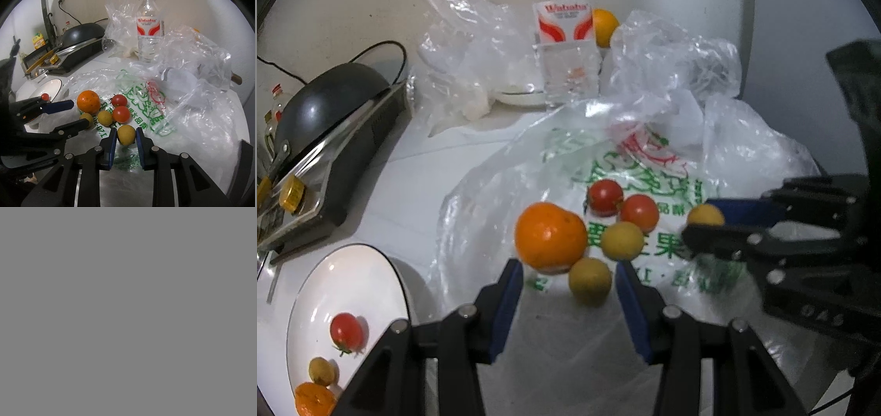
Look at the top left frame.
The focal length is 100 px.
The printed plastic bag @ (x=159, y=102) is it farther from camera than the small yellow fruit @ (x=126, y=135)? Yes
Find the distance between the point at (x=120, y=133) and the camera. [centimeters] 11.1 centimeters
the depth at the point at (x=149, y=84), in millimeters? 168 millimeters
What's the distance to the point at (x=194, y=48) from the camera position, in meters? 0.104 meters
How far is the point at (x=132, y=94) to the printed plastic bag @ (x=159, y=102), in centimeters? 6.1 centimeters
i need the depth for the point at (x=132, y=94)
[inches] 7.7 inches
